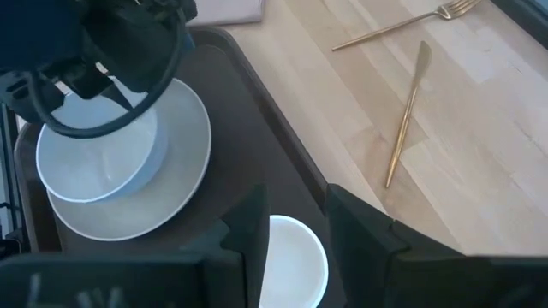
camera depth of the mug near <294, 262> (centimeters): 24.8
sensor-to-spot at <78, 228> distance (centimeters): 34.0
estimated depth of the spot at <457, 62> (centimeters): 36.8
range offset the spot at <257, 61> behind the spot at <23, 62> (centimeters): 25.5
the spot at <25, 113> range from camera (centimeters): 20.8
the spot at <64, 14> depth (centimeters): 14.7
